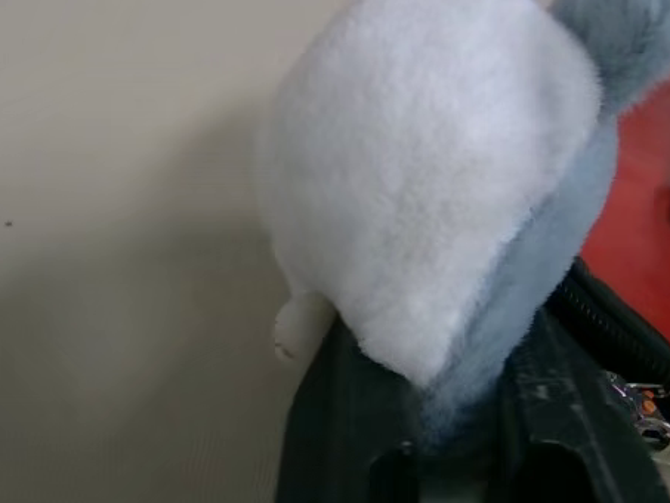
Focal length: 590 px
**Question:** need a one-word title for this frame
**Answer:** Plush

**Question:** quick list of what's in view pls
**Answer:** plush, gripper jaws, zip, red item

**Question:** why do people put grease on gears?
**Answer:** Grease cuts friction and wear between the teeth so the gears run smoother and last longer.

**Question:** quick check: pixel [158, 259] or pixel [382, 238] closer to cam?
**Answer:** pixel [382, 238]

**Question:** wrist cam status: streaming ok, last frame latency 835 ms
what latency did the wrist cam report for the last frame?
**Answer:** 835 ms

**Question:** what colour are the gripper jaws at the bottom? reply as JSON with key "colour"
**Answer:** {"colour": "black"}

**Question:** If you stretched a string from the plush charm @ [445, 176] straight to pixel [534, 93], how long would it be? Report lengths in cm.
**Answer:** approximately 1.4 centimeters

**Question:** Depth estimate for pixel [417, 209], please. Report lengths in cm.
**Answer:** approximately 6.4 centimeters

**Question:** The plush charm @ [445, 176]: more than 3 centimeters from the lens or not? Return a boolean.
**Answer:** true

